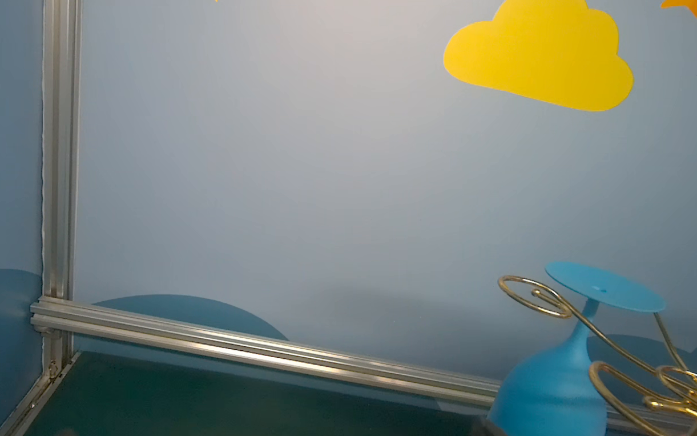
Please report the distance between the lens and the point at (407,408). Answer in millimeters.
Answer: 634 mm
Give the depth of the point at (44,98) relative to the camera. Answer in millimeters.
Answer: 427 mm
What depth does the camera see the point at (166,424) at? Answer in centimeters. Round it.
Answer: 45 cm
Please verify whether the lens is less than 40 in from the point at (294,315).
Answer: yes
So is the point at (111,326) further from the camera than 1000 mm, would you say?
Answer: no
